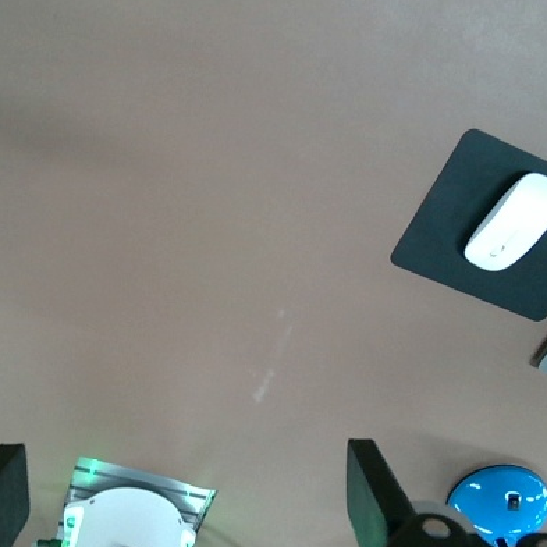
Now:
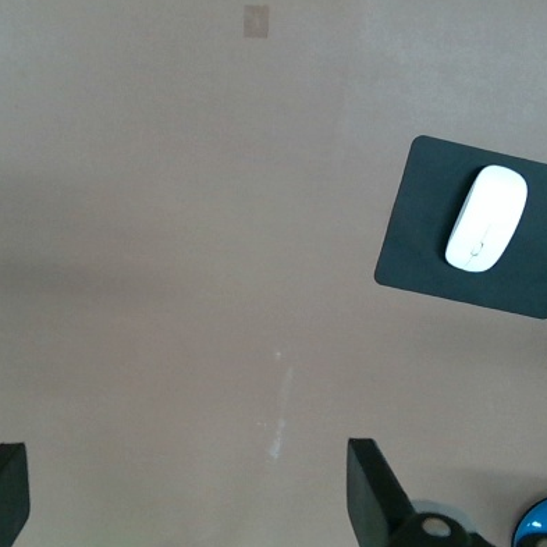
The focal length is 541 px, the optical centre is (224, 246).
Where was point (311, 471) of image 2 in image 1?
[287, 416]
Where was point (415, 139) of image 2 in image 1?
[467, 132]
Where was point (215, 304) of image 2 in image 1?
[230, 256]
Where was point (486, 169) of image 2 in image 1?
[528, 175]
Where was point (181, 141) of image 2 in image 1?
[229, 88]
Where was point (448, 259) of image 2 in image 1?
[466, 254]
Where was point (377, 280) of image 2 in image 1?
[393, 260]
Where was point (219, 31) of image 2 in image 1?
out of view
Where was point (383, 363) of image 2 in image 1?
[377, 336]
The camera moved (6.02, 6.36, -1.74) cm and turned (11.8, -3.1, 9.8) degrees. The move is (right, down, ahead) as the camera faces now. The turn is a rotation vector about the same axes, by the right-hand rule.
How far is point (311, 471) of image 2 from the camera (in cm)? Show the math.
Same point in image 1: (287, 416)
Lens distortion: small
Without the rotation = (287, 416) rotated by (-11.8, 3.1, -9.8) degrees = (365, 533)
Parallax in y = 533 - 471 = 62 px
Pixels from centre = 533 - 246 = 287 px
Depth = (focal length * move down - pixels from centre * move ahead) / parallax = (541 * 6.36 - 287 * (-1.74)) / 62 = (3440.76 - (-499.38)) / 62 = 3940.14 / 62 = 63.6 cm
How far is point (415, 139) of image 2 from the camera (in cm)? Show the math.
Same point in image 1: (467, 132)
Lens distortion: small
Without the rotation = (467, 132) rotated by (-11.8, 3.1, -9.8) degrees = (482, 201)
Parallax in x = 482 - 415 = 67 px
Pixels from centre = 482 - 224 = 258 px
Depth = (focal length * move right - pixels from centre * move ahead) / parallax = (541 * 6.02 - 258 * (-1.74)) / 67 = (3256.82 - (-448.92)) / 67 = 3705.74 / 67 = 55.3 cm
